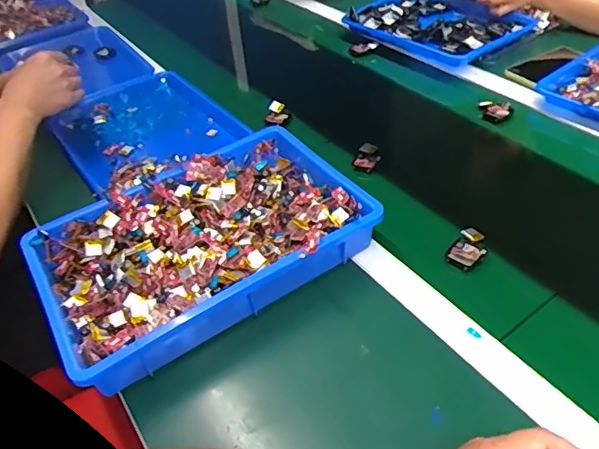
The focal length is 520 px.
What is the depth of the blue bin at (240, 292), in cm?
62.5
